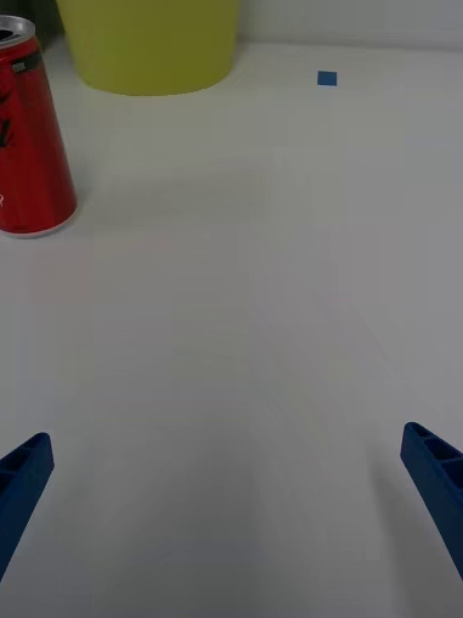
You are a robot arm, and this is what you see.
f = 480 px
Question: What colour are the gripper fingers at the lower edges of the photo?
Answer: Dark blue

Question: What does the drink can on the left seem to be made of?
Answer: It seems to be made of thin metal.

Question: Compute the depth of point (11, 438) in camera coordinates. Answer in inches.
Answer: 7.3 inches

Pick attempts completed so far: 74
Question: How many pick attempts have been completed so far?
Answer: So far, 74 pick attempts have been completed.

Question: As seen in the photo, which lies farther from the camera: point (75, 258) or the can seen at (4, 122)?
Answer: point (75, 258)

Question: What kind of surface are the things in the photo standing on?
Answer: They are on a plain, smooth white surface.

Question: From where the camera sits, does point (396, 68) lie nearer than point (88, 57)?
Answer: nope

